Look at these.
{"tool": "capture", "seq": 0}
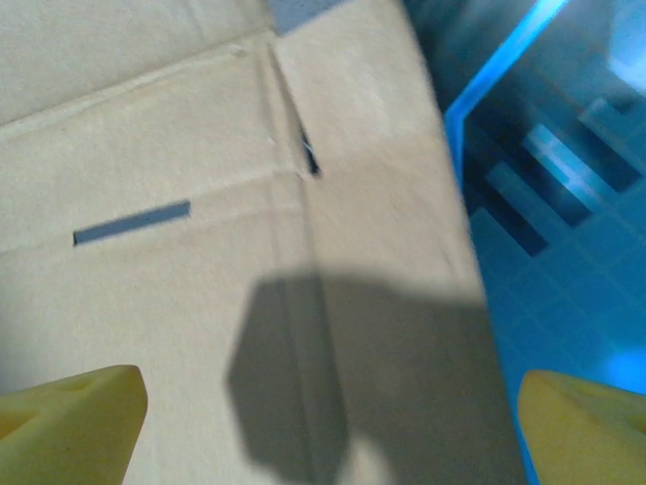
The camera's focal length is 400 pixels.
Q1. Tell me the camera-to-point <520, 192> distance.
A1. 360 mm

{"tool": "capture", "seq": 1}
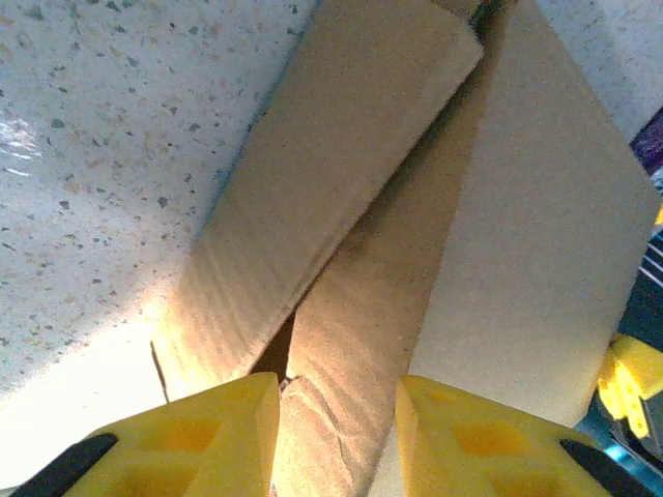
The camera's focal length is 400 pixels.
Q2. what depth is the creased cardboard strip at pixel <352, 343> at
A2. 112 mm

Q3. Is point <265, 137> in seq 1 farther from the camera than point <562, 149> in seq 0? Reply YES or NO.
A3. NO

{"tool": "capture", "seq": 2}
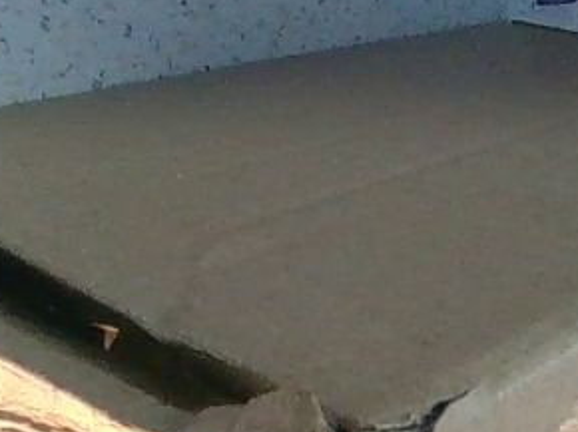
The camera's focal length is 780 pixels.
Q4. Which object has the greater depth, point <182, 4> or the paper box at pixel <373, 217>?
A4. Point <182, 4>

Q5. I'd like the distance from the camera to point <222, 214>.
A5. 129 mm

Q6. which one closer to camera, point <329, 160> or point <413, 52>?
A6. Point <329, 160>

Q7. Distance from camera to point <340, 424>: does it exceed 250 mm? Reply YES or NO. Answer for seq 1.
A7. NO

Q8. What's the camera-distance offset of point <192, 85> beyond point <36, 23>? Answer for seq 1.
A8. 26 mm

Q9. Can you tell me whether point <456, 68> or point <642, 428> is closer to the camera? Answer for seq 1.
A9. Point <456, 68>

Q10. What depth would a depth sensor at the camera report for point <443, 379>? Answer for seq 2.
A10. 84 mm

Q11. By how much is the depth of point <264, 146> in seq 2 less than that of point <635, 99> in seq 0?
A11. 130 mm

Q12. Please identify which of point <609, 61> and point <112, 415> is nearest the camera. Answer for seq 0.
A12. Point <112, 415>

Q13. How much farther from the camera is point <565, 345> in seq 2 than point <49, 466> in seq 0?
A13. 29 mm

